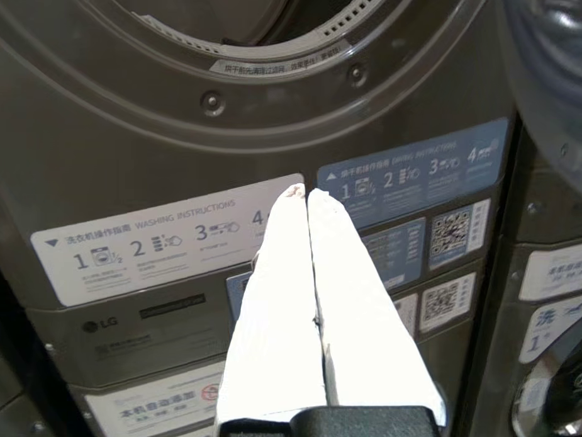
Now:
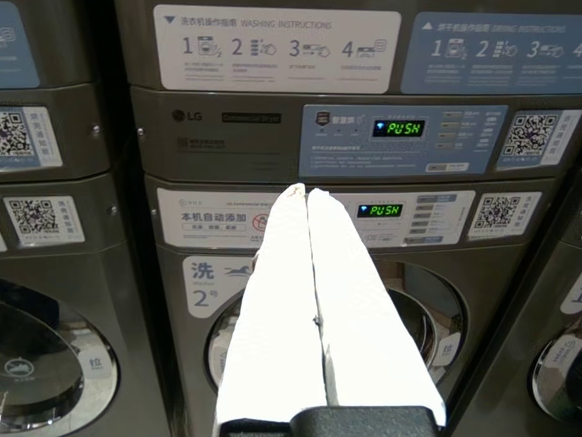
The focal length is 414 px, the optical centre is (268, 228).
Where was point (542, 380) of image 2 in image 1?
[522, 421]
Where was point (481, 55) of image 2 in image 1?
[388, 185]
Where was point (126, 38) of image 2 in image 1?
[6, 269]
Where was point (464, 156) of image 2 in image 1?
[398, 270]
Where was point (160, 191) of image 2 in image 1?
[89, 397]
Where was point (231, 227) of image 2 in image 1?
[180, 406]
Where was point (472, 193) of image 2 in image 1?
[414, 296]
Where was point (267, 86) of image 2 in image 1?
[181, 273]
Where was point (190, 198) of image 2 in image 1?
[125, 395]
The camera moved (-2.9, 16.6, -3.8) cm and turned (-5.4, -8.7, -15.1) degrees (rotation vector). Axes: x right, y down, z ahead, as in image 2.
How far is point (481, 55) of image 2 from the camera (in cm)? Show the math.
Match in image 1: (388, 185)
Lens distortion: small
Without the rotation = (388, 185) rotated by (5.4, 8.7, 15.1) degrees = (474, 186)
Shift in y = 186 - 55 = 131 px
Pixels from centre = 186 - 228 = -42 px
Depth = (focal length * move down - pixels from centre * move ahead) / shift = (414 * 16.6 - (-42) * (-3.8)) / 131 = (6872.4 - 159.6) / 131 = 6712.8 / 131 = 51.2 cm
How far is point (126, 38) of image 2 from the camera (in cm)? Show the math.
Match in image 1: (6, 269)
Lens distortion: small
Without the rotation = (6, 269) rotated by (5.4, 8.7, 15.1) degrees = (89, 172)
Shift in y = 172 - 38 = 134 px
Pixels from centre = 172 - 228 = -56 px
Depth = (focal length * move down - pixels from centre * move ahead) / shift = (414 * 16.6 - (-56) * (-3.8)) / 134 = (6872.4 - 212.8) / 134 = 6659.6 / 134 = 49.7 cm
